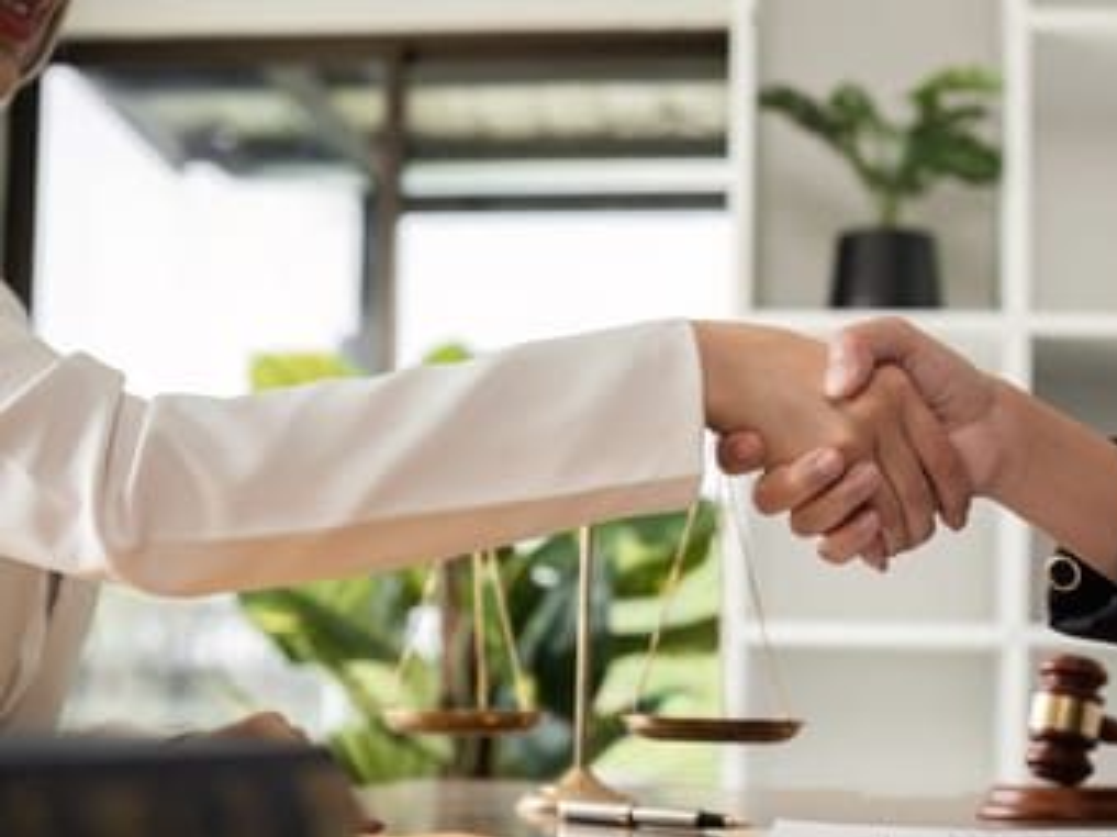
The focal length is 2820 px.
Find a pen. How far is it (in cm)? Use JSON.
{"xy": [644, 815], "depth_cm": 136.0}
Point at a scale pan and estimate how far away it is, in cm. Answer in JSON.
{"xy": [713, 729], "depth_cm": 155.2}
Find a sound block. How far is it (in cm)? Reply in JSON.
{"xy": [1072, 802], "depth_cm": 148.7}
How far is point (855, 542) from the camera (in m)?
1.635
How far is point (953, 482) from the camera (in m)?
1.645
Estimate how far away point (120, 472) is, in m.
1.302
